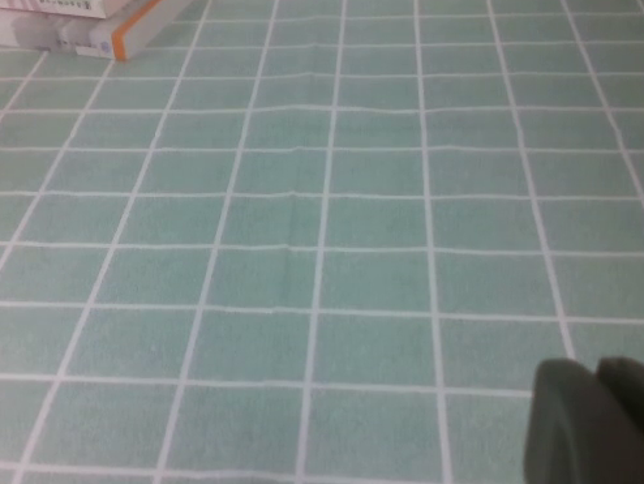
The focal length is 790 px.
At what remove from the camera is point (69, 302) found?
0.320 metres

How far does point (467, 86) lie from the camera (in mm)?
446

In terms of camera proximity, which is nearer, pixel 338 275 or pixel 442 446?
pixel 442 446

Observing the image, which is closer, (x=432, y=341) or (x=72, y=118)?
(x=432, y=341)

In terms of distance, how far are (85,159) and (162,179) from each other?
1.87 inches

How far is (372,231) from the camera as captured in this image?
35.0cm

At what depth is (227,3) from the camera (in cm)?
54.9

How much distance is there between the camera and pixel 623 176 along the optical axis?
375 mm

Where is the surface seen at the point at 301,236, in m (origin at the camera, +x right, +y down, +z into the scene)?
(-0.009, -0.002, 0.348)

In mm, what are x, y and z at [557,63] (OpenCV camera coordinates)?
(133, -101, 462)

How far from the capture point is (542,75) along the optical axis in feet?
1.487

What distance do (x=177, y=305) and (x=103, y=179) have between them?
4.14 inches

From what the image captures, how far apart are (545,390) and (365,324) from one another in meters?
0.196

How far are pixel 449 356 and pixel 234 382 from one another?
0.260 feet

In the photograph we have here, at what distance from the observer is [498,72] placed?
1.498 ft

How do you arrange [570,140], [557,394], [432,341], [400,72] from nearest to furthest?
[557,394]
[432,341]
[570,140]
[400,72]

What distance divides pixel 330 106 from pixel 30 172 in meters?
0.162

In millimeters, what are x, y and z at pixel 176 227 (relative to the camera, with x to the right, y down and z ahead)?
(-66, -7, 356)

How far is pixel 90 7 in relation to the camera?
1.605 ft

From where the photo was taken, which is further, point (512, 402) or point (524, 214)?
point (524, 214)

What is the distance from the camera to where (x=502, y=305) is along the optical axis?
31.1 cm

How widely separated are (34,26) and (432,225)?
306 mm

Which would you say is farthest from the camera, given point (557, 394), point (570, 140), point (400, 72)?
point (400, 72)
